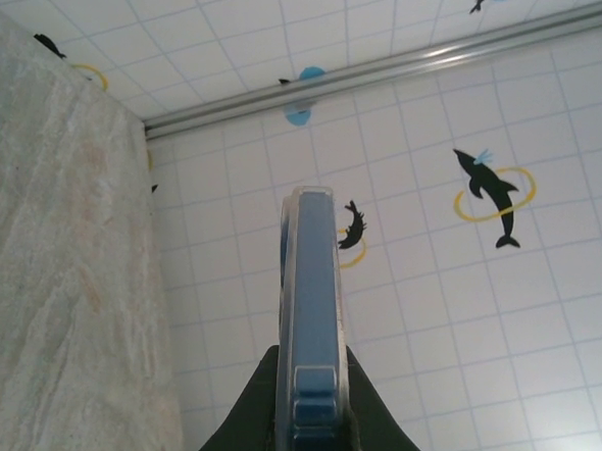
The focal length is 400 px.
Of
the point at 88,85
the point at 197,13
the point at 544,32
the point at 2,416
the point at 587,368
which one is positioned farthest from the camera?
the point at 544,32

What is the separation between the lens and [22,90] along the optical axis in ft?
1.397

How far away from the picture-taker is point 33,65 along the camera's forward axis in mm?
450

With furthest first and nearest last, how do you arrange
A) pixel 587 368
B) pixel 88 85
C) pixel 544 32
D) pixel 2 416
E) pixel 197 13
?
1. pixel 544 32
2. pixel 587 368
3. pixel 88 85
4. pixel 197 13
5. pixel 2 416

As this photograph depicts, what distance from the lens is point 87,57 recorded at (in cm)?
54.8

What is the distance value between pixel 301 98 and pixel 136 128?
287mm

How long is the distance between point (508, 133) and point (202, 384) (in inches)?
26.53

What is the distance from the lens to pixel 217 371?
0.681 meters

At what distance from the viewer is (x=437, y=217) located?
0.669 metres

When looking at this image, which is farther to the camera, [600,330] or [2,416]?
[600,330]

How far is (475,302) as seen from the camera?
642 millimetres

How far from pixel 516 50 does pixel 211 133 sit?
55.6 cm

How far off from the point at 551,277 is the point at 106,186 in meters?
0.685

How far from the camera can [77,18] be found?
18.84 inches

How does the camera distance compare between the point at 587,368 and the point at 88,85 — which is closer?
the point at 88,85

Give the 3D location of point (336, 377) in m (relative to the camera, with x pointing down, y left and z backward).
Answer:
(0.026, -0.006, -0.068)

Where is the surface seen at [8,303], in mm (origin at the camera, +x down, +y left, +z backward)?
(69, 260, -352)

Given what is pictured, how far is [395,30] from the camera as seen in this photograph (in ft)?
2.040

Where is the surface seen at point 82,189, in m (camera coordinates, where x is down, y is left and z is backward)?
(-0.044, 0.268, -0.488)

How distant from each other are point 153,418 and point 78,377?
159mm

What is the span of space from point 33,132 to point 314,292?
46.8 centimetres

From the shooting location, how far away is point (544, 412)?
23.82 inches

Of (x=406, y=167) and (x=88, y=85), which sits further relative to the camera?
(x=406, y=167)
